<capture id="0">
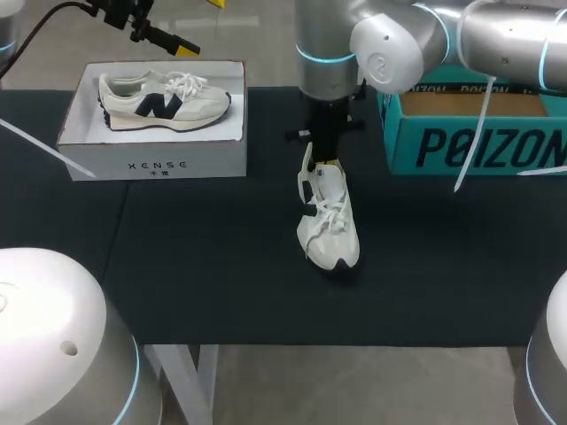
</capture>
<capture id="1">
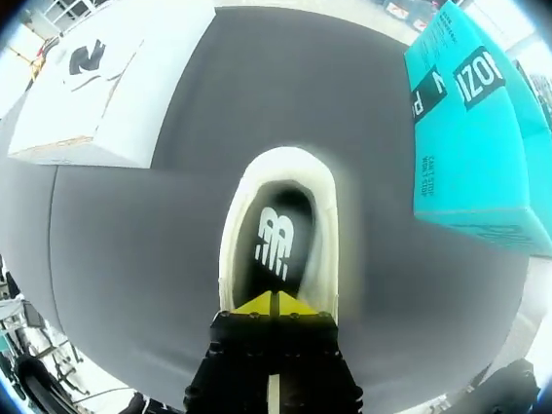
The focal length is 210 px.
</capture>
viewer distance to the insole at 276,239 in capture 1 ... 13.8 cm
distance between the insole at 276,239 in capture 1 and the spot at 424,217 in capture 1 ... 18.6 cm
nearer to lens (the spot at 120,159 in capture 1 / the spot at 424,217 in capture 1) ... the spot at 120,159 in capture 1
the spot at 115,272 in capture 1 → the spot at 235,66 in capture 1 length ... 30.9 cm
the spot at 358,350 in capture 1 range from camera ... 19.9 cm
